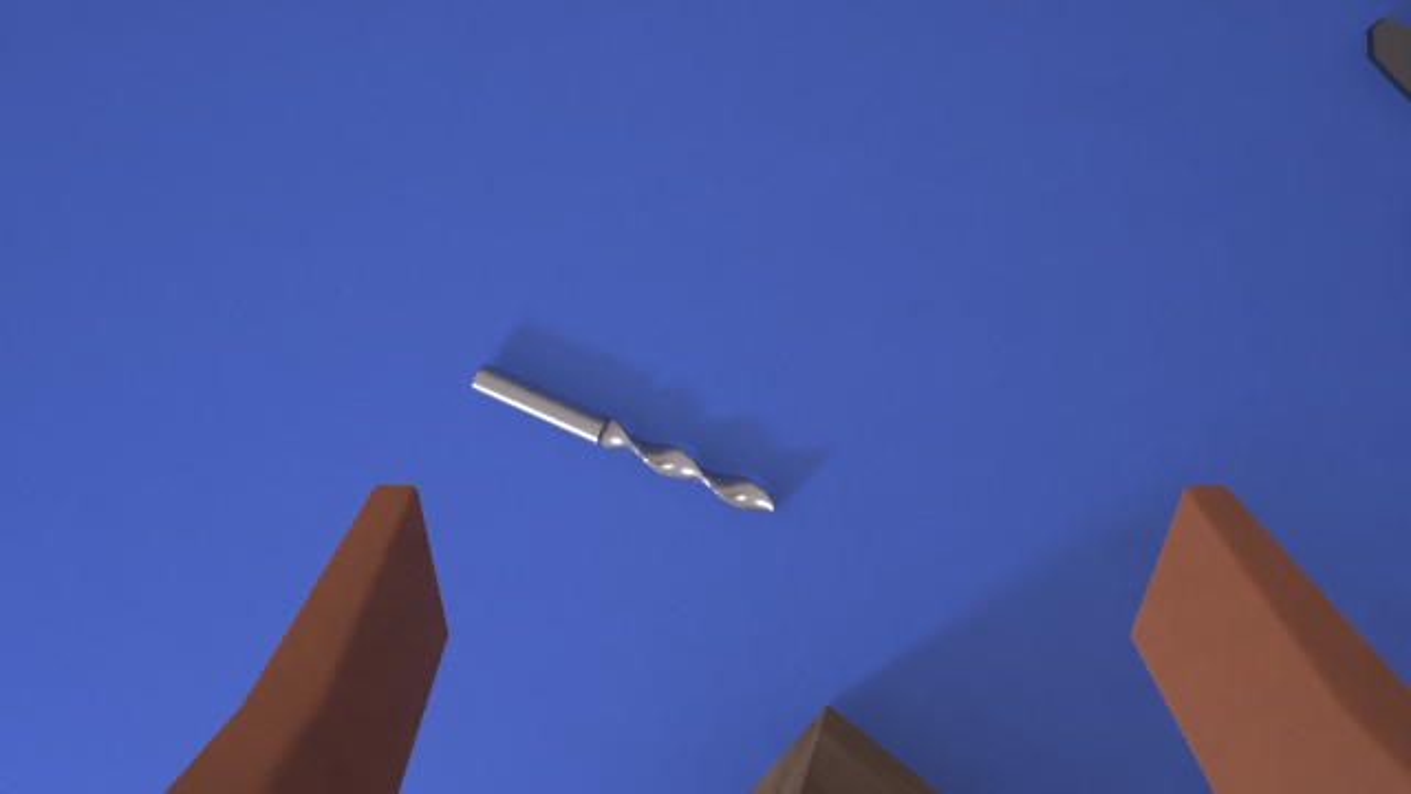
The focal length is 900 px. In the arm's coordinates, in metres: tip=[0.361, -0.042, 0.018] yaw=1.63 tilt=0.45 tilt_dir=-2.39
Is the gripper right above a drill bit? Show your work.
Drill bit: at (616, 437)
Where the gripper would land: (868, 420)
Offset right in the picture ≈ -0.045 m
Offset up in the picture ≈ -0.006 m
Picture right, in the arm's axes = (cos(yaw), sin(yaw)) = (cos(1.63), sin(1.63)) = (-0.059, 0.998)
Picture up, in the arm's axes = (-sin(yaw), cos(yaw)) = (-0.998, -0.059)
Move = offset right × picture right + offset up × picture up = -0.045 × (-0.059, 0.998) + (-0.006) × (-0.998, -0.059) = (0.009, -0.045) m
New position = tip + move = (0.361, -0.042) + (0.009, -0.045) = (0.370, -0.087) m
Distance to move = √(0.009² + (-0.045)²) = 0.046 m
Lined up (within 0.02 m)? 0.046 ≥ 0.02, so no
